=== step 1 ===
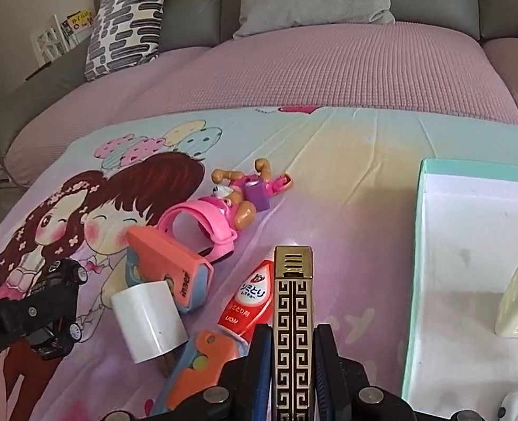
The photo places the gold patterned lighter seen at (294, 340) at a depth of 4 in.
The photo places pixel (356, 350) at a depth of 6 in.
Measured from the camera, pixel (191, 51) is 38 in away.
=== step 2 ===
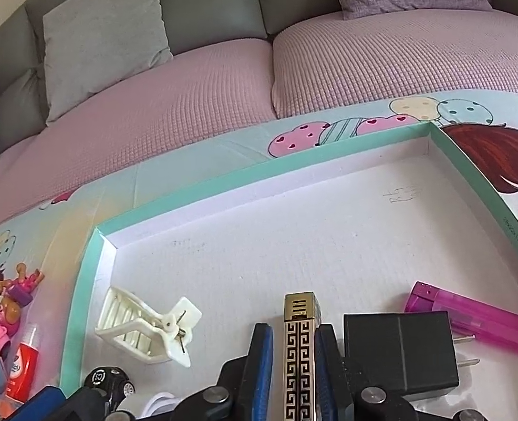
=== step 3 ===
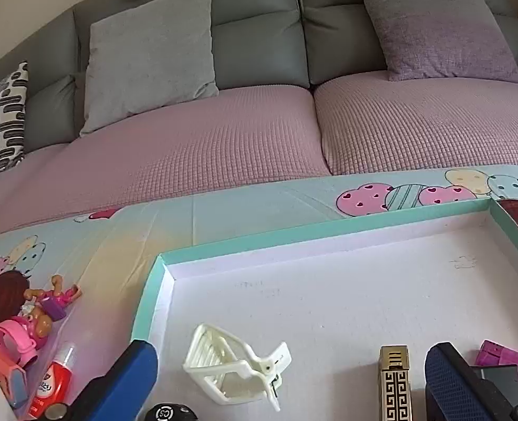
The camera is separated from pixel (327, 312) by 8 in.
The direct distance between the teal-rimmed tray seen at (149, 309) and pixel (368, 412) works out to 6 in.
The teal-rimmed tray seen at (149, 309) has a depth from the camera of 9 in.
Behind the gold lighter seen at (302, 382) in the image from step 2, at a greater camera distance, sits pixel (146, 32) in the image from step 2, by 22 in.
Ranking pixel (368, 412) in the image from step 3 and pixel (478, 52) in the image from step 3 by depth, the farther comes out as pixel (478, 52) in the image from step 3.
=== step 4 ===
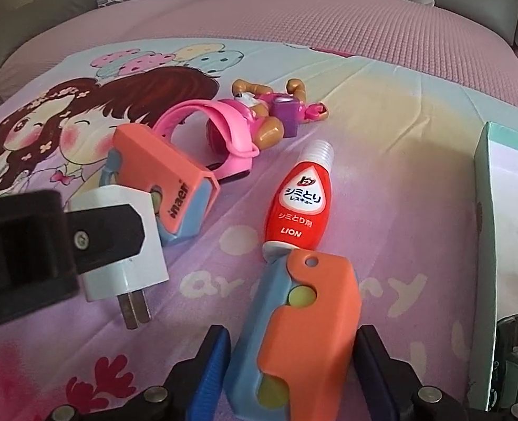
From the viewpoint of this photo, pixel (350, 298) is 4 in away.
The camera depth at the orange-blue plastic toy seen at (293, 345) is 4 in.
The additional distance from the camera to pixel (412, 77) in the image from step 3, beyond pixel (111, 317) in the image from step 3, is 15 in.
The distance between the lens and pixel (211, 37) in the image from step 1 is 39 in.
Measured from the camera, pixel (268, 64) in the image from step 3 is 33 in away.
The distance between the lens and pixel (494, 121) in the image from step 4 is 8 in.
